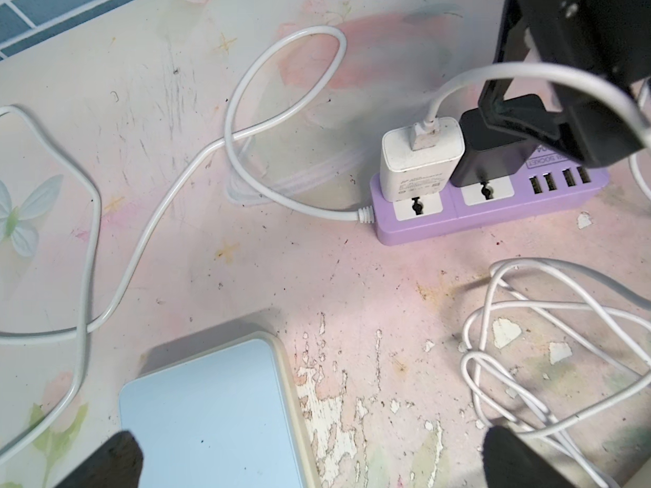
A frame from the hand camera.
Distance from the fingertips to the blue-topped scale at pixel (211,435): 183 millimeters.
